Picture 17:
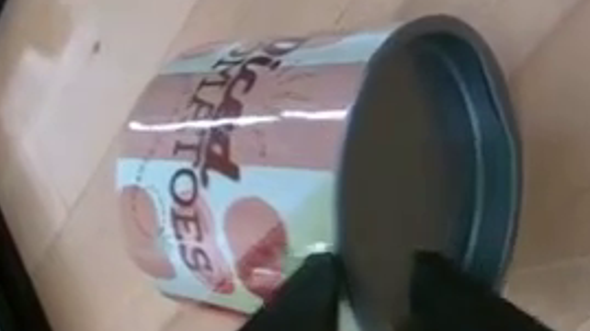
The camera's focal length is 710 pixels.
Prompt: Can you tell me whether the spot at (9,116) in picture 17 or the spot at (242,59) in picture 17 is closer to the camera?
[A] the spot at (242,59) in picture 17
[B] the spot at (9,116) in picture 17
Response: A

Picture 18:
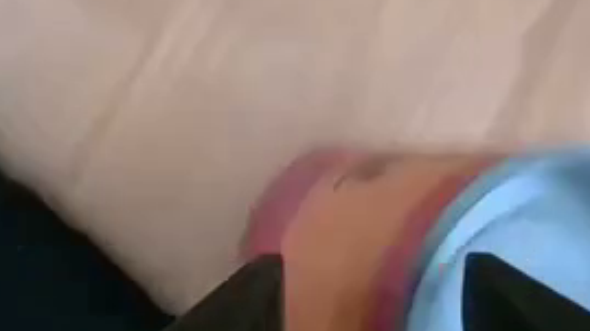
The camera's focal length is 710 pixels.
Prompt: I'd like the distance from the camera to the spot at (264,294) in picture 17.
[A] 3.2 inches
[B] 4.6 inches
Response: B

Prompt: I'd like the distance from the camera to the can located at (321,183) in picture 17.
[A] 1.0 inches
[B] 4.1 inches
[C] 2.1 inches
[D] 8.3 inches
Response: B

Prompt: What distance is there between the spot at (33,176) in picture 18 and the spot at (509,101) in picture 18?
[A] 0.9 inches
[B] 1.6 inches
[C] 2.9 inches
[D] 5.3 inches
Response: D

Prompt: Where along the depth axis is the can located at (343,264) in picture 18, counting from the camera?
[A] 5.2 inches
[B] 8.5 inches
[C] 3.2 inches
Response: A

